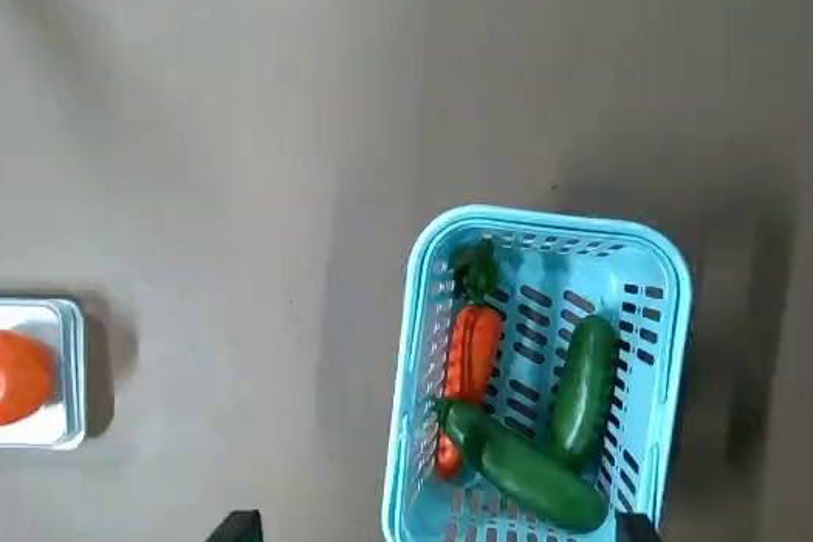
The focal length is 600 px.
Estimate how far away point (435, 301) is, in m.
0.47
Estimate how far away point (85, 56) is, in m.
0.58
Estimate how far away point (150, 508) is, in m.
0.60
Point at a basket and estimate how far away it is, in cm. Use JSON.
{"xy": [420, 322], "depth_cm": 43.1}
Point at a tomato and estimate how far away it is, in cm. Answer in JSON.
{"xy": [10, 375], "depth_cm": 51.3}
